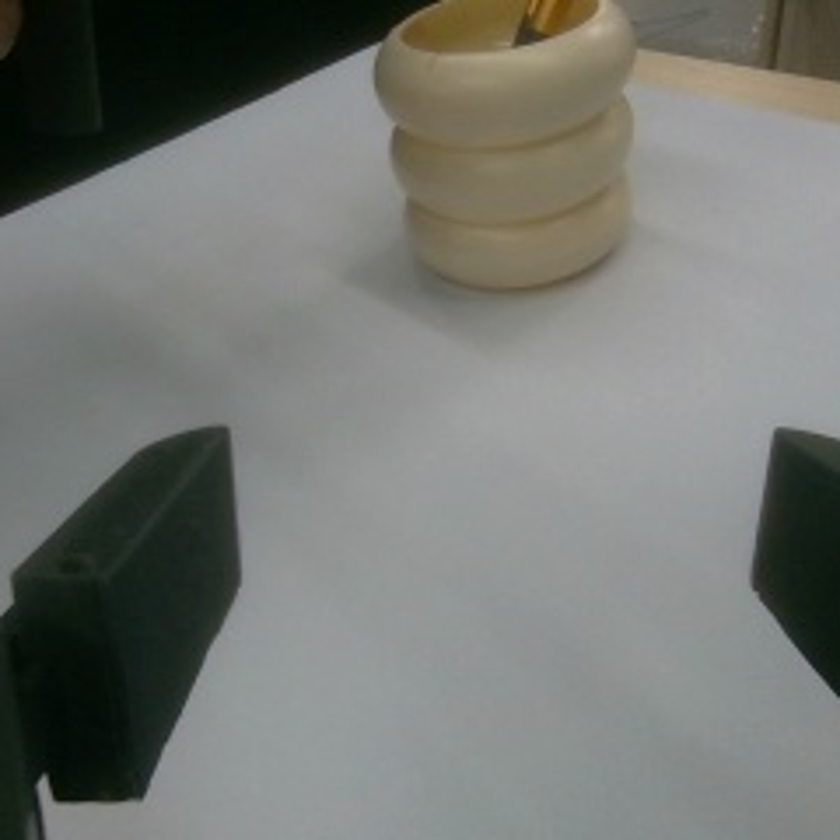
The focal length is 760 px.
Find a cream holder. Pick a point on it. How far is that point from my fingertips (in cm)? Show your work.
Where the fingertips would meet: at (485, 464), depth ≈ 11.2 cm
Cream holder: at (512, 113), depth ≈ 27.2 cm
Forward = object depth - fingertip depth = 27.2 - 11.2 = 16.0 cm
Right of the fingertips ≈ 2.2 cm
Down from the fingertips ≈ -11.6 cm
Distance = sqrt(forward^2 + right^2 + down^2) = sqrt(16.0^2 + 2.2^2 + (-11.6)^2) = 19.9 cm
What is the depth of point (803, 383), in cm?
26.4
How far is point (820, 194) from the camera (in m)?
0.35
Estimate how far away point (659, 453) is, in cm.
25.2
